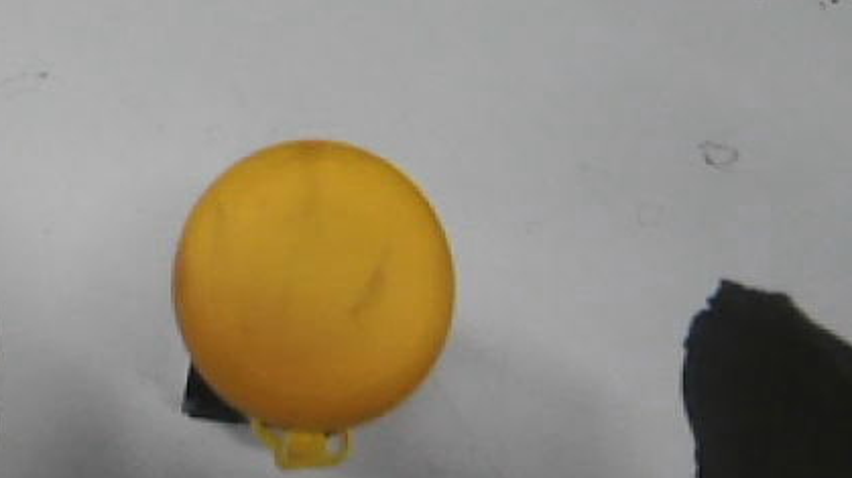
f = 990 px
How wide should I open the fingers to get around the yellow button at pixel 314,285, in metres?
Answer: 0.037 metres
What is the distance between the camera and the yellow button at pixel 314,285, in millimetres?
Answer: 132 millimetres
